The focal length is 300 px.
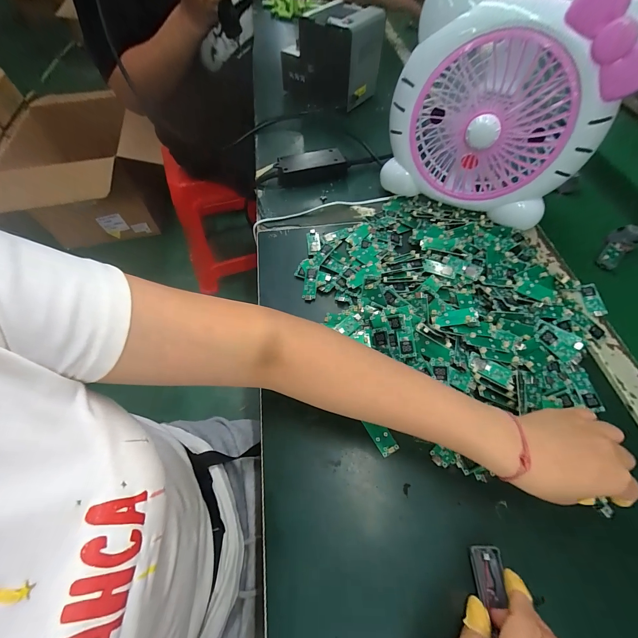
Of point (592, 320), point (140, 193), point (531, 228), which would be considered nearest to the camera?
point (592, 320)

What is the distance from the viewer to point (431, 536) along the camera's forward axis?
10.79 inches

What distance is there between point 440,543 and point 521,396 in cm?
16.4

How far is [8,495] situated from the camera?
0.13m

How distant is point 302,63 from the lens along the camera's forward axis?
2.132 ft

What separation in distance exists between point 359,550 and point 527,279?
1.222ft

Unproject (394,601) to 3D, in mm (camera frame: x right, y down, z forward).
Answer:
(63, 234, 252)

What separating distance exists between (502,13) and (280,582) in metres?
0.56

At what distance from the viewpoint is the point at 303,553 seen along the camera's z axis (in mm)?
271

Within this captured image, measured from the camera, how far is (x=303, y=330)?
0.26m

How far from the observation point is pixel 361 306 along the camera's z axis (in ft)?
1.27

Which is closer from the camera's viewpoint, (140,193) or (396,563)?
(396,563)

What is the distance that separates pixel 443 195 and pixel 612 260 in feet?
0.83

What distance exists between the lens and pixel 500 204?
0.44 metres

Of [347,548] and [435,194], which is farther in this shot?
[435,194]

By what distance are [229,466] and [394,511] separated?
23.1 centimetres

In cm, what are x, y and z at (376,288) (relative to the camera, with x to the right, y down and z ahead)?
(7.2, -3.8, 37.7)

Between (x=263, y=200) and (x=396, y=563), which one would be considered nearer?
(x=396, y=563)

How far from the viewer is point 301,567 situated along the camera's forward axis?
266 millimetres

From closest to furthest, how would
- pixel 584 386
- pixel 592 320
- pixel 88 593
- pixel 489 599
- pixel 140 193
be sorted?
pixel 88 593 < pixel 489 599 < pixel 584 386 < pixel 592 320 < pixel 140 193

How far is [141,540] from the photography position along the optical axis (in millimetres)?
172

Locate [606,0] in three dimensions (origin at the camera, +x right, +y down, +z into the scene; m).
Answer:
(0.258, -0.285, 0.273)

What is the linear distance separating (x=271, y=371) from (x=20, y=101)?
190.1 centimetres
